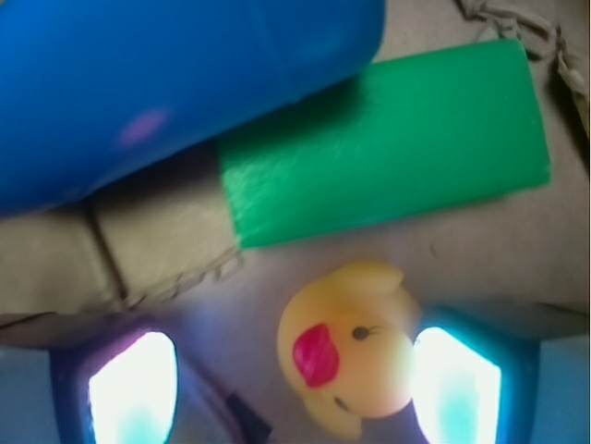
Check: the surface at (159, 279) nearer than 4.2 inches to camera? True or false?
True
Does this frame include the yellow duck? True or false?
True
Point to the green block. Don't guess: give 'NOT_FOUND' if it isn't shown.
(388, 153)
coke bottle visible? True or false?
False
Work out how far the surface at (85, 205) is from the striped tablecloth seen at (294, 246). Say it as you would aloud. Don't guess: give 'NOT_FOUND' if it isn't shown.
NOT_FOUND
